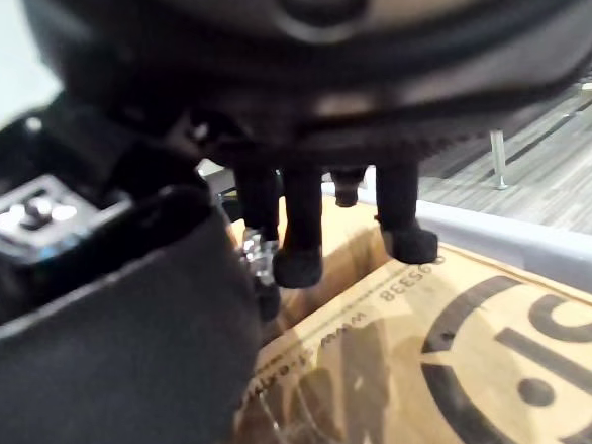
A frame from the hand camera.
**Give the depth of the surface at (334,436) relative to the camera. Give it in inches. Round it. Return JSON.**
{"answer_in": 4}

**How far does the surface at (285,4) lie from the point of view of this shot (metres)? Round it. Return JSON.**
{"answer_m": 0.05}

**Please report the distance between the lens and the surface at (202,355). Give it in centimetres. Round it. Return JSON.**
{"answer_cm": 6}

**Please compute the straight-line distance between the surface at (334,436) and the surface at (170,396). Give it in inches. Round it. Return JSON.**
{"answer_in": 3}

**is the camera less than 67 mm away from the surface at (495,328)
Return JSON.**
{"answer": false}

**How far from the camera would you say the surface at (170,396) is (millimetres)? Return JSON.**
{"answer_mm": 55}

